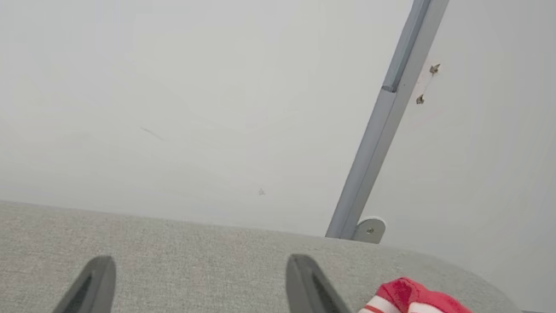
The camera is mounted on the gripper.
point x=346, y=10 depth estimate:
46.7 cm
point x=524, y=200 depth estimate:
64.3 cm
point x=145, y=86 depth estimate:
46.4 cm
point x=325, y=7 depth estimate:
46.2 cm
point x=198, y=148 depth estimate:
51.1 cm
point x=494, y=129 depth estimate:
57.9 cm
